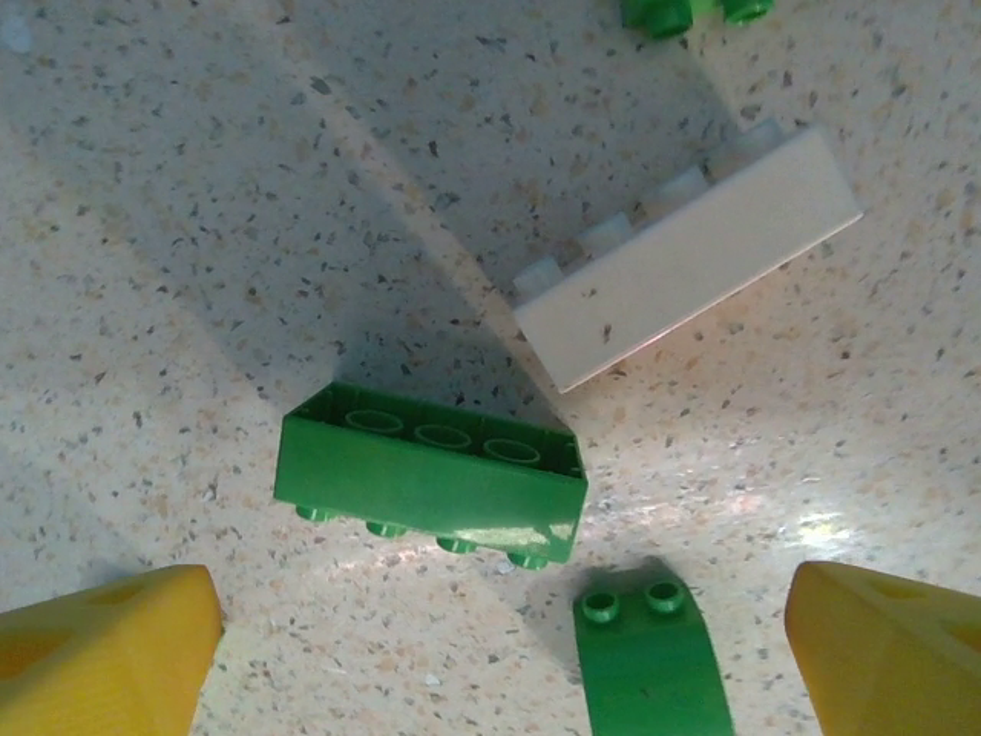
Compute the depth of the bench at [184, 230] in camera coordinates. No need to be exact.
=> About 0.15 m from the camera.
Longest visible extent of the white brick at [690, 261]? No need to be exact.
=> 0.06 m, roughly.
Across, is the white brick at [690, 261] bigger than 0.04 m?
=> no
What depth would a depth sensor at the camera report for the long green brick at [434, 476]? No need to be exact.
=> Depth: 0.12 m.
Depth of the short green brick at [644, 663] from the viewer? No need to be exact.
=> Roughly 0.14 m from the viewpoint.
